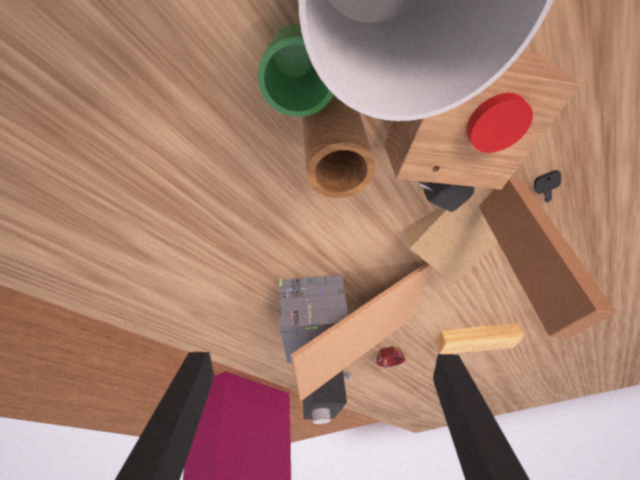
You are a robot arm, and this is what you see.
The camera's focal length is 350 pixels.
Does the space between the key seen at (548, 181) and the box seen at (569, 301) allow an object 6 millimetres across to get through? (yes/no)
Yes
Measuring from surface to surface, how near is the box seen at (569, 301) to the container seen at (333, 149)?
161 millimetres
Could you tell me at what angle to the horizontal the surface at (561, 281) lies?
90°
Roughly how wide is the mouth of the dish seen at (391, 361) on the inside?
44 millimetres
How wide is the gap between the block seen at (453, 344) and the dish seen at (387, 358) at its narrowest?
57 millimetres
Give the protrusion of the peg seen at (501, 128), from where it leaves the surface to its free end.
9 millimetres
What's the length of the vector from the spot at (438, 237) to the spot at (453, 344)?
285 millimetres
